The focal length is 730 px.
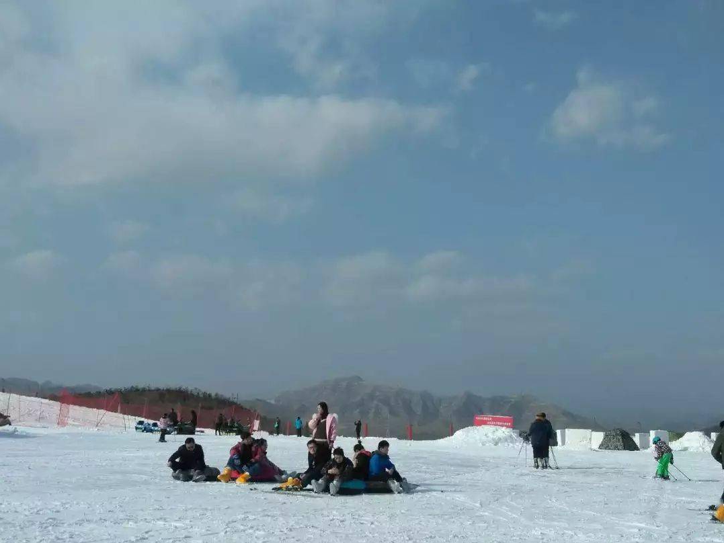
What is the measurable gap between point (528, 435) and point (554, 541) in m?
14.3

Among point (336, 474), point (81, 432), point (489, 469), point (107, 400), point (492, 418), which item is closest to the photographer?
point (336, 474)

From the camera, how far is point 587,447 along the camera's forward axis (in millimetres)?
39868

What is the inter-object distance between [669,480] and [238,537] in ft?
46.5

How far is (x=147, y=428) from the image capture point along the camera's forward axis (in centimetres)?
3719

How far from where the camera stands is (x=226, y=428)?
131 ft

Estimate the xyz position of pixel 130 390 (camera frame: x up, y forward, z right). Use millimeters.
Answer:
(-11713, 71322, -22754)

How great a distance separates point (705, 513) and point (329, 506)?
242 inches

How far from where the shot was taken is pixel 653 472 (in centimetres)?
2140

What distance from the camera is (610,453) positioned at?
3303 centimetres

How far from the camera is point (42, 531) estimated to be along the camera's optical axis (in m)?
7.99

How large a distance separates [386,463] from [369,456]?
0.36 m

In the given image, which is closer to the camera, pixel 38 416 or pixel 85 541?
pixel 85 541

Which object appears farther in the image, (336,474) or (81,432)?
(81,432)

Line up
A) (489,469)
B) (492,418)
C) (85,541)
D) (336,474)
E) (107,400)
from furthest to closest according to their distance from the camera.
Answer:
(107,400)
(492,418)
(489,469)
(336,474)
(85,541)

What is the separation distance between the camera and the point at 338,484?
41.8 ft

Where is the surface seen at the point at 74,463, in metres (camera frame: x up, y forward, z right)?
(-4.59, 17.39, -6.87)

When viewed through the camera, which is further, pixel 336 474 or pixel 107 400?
pixel 107 400

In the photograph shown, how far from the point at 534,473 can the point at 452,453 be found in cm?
901

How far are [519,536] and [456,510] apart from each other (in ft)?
7.87

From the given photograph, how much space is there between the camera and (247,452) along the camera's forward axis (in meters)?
14.6

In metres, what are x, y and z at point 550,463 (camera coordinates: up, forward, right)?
(-6.57, 24.87, 6.46)

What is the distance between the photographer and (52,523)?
8564 mm
